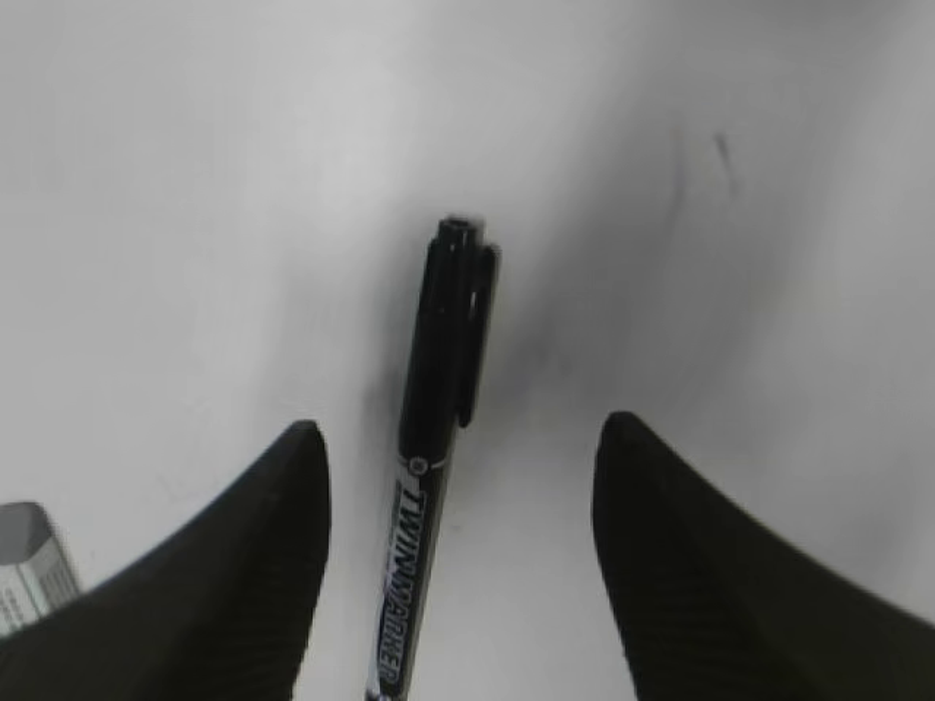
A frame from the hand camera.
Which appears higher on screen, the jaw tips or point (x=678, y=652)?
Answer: The jaw tips
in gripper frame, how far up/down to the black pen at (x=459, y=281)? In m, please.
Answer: Up: 0.025 meters
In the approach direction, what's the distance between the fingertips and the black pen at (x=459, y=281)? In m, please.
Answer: 0.026 meters
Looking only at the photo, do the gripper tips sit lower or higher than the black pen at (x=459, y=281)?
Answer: Lower
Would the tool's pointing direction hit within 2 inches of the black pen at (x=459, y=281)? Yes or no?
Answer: Yes
